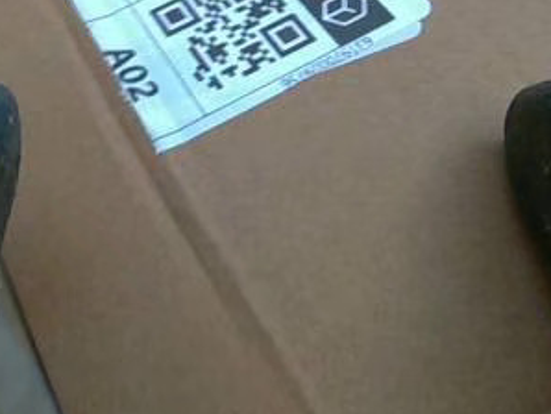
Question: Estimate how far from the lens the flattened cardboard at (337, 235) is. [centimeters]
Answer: Approx. 10.7 centimeters

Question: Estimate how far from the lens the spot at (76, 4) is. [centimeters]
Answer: Approx. 13.1 centimeters

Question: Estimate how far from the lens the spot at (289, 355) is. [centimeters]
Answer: Approx. 9.8 centimeters

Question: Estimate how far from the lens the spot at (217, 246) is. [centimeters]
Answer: Approx. 10.6 centimeters

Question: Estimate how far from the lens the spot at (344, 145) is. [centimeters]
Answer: Approx. 11.4 centimeters

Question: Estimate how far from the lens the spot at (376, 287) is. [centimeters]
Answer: Approx. 10.3 centimeters

